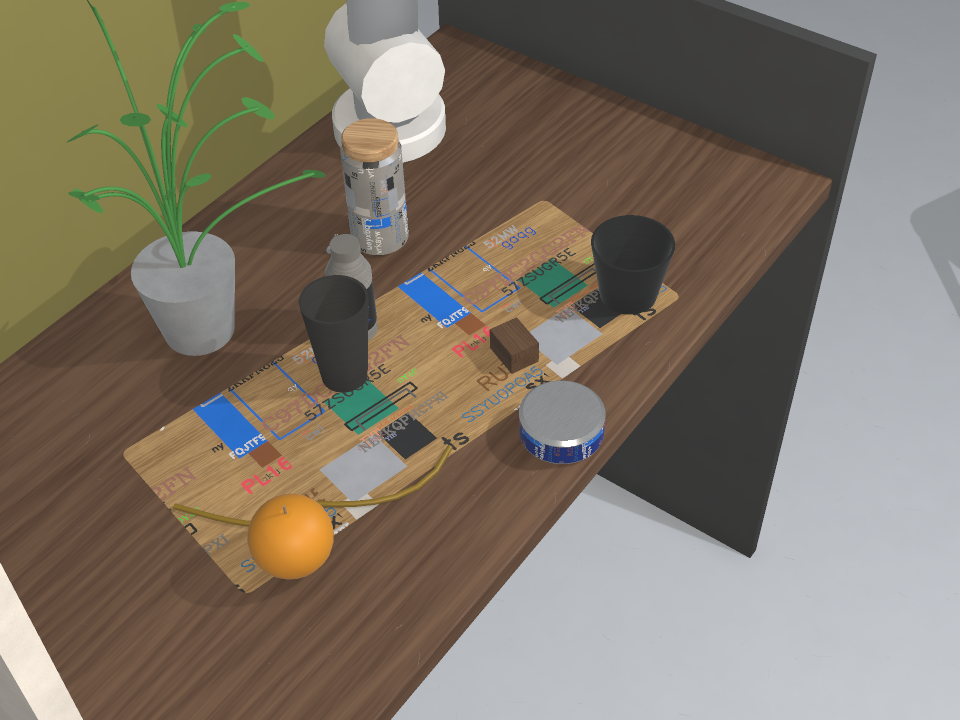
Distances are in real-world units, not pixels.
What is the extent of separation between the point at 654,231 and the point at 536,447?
0.294 metres

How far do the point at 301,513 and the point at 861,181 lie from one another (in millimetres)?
1967

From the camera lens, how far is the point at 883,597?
6.806 feet

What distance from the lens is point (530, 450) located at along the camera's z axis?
1.264m

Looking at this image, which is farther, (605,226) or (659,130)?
(659,130)

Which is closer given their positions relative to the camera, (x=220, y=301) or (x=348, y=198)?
(x=220, y=301)

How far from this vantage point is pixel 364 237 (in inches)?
56.87

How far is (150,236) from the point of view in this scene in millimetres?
1693

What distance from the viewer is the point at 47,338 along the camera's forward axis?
1391 millimetres

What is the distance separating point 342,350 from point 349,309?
55mm

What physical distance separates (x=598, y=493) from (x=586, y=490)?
0.021 meters

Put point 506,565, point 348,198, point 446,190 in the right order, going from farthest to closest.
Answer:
point 446,190 → point 348,198 → point 506,565

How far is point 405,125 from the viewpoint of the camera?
1.573 m

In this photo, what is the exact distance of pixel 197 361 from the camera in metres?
1.363

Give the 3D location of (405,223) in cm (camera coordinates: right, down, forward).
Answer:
(-8.4, -15.4, 145.6)

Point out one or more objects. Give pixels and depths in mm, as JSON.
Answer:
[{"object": "can", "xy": [561, 422], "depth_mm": 1252}, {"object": "jar", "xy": [374, 185], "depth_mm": 1385}]

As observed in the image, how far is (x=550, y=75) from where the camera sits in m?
1.696

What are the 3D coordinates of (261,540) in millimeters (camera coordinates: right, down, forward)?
(-192, 159, 1135)
